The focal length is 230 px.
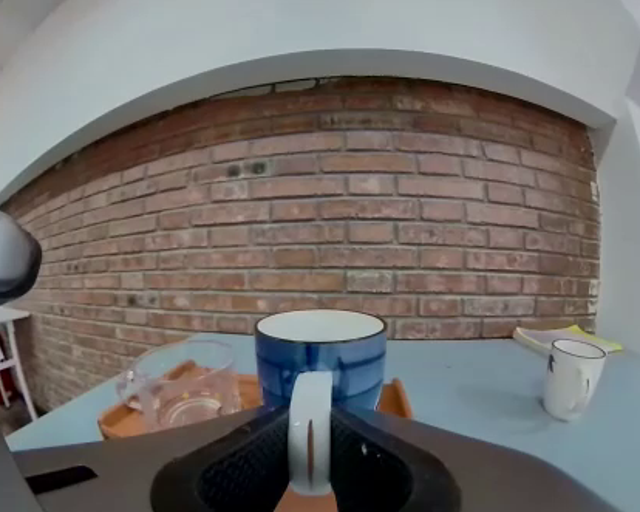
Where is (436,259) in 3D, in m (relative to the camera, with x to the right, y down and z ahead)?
(0.283, 0.002, 0.540)

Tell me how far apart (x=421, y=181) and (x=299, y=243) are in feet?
1.10

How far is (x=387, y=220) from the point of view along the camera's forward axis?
21.94 inches

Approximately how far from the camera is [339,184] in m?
0.57

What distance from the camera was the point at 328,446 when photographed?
80 millimetres

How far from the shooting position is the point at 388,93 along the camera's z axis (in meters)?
0.56

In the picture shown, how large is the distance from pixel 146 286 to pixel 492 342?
99.4cm

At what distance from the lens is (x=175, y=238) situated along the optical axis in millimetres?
608

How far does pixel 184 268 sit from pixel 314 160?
45.5cm

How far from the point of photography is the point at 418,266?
1.788 ft

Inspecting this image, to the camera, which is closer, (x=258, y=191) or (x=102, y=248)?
(x=258, y=191)

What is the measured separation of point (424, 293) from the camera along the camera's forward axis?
0.54 metres

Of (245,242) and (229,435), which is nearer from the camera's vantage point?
(229,435)

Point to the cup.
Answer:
(320,350)

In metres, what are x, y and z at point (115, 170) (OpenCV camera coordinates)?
(-0.696, -0.320, 0.641)

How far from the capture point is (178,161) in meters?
0.61

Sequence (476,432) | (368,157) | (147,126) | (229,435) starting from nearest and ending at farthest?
(229,435) < (476,432) < (368,157) < (147,126)

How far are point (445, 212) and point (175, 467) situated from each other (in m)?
0.63
